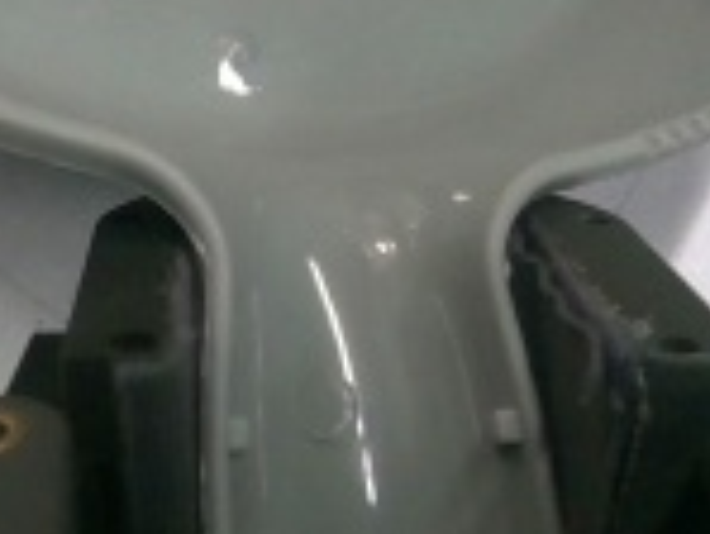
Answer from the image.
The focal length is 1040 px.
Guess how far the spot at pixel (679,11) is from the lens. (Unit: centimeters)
13.8 cm.
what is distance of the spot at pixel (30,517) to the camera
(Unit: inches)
2.6 in.
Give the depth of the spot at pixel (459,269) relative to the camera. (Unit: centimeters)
9.9 cm.
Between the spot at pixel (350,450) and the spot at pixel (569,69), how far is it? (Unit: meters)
0.069 m.
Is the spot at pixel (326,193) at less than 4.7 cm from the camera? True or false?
False.
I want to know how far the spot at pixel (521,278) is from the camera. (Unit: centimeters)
9.9 cm.
